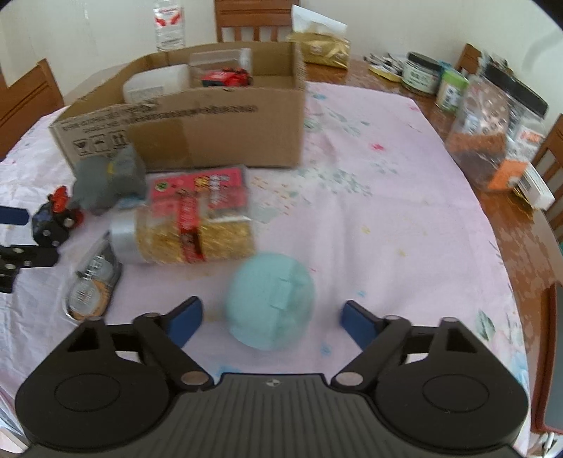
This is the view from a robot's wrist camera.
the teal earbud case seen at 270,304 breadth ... 4.6 cm
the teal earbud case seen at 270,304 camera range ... 12.7 cm
